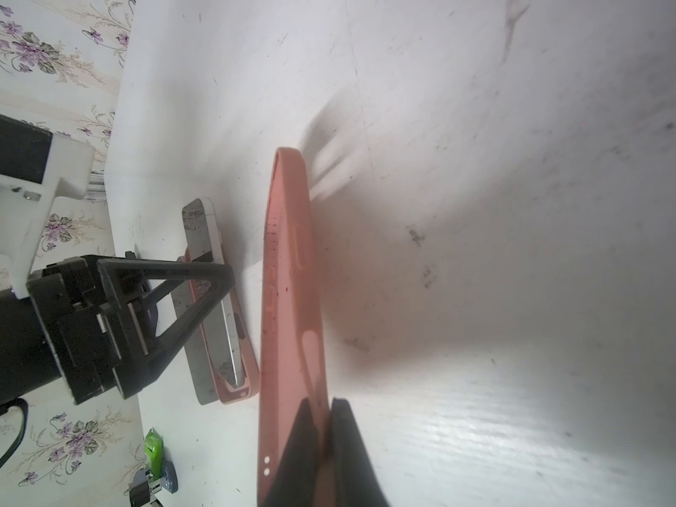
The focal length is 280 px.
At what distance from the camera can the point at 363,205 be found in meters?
0.141

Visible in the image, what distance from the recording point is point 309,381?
96 millimetres

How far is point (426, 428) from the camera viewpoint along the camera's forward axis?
131 millimetres

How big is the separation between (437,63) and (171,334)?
196 millimetres

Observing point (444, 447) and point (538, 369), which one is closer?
point (538, 369)

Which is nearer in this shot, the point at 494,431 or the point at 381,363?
the point at 494,431

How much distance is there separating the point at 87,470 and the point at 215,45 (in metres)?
0.801

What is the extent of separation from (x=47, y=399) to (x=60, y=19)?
66.1cm

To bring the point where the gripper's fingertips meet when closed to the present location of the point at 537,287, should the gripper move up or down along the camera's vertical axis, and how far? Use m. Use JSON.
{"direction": "up", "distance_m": 0.040}

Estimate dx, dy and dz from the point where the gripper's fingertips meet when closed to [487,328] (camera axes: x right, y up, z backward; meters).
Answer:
(0.061, 0.024, -0.015)

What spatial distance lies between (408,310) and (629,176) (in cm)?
8.0

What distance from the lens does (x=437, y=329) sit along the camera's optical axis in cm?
12.3

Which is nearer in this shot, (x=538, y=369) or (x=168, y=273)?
(x=538, y=369)

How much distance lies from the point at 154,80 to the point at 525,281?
0.445 metres

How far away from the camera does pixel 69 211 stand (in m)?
0.666

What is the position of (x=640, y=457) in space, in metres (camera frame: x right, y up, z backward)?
(0.085, -0.054, -0.087)

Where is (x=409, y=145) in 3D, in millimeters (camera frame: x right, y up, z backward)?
(30, 42, -123)

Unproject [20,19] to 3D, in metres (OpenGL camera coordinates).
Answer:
(-0.467, 0.320, -0.384)

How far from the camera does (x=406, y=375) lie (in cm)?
13.5

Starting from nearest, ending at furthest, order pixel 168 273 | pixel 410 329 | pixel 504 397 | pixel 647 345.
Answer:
pixel 647 345 → pixel 504 397 → pixel 410 329 → pixel 168 273

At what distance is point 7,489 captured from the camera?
489 millimetres

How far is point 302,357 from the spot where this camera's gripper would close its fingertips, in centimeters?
1.8

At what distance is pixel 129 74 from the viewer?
16.89 inches

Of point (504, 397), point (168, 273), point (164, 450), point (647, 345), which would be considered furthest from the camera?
point (164, 450)

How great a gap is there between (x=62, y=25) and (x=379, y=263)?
60.7 cm

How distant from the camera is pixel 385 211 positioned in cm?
13.3

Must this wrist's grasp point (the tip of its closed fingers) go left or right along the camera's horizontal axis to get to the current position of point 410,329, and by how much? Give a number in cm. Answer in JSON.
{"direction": "right", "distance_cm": 3.8}
